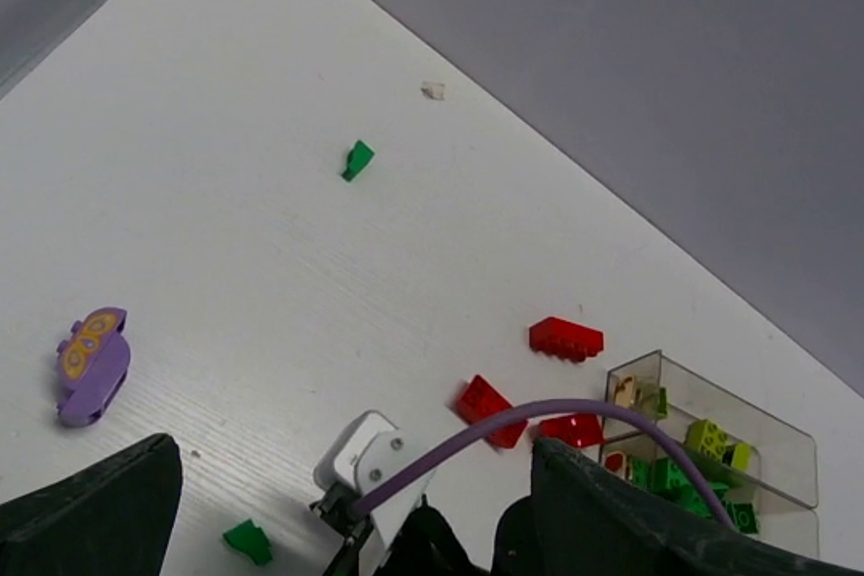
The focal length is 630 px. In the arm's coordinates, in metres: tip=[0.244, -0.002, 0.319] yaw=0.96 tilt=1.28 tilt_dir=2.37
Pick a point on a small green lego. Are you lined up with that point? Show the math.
Small green lego: pixel (246, 538)
Where the gripper would land if it went straight down: (154, 552)
Error right in the picture ≈ 0.057 m
Error up in the picture ≈ 0.011 m
Picture right, in the arm's axes = (cos(yaw), sin(yaw)) = (cos(0.96), sin(0.96)) = (0.574, 0.819)
Picture up, in the arm's axes = (-sin(yaw), cos(yaw)) = (-0.819, 0.574)
Move = error right · picture right + error up · picture up = 0.057 · (0.574, 0.819) + 0.011 · (-0.819, 0.574) = (0.024, 0.053) m
Goal = tip + move = (0.244, -0.002) + (0.024, 0.053) = (0.268, 0.051) m
Length of the move = √(0.024² + 0.053²) = 0.058 m
Lined up (within 0.02 m)? 0.058 ≥ 0.02, so no
